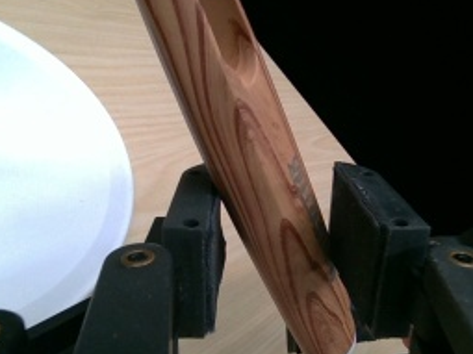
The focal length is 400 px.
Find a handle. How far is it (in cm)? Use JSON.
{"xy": [188, 4], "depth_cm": 7.7}
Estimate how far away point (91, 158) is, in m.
0.220
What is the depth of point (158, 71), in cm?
32.8
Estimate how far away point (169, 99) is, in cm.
31.5
